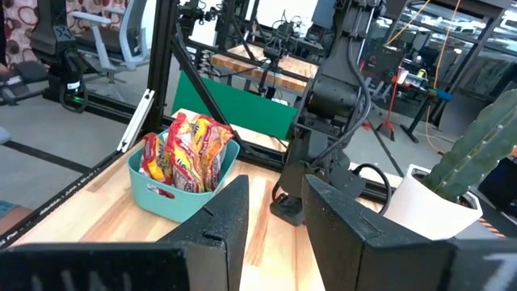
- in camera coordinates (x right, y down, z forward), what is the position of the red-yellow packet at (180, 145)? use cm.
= (-12.5, -0.1, 41.1)
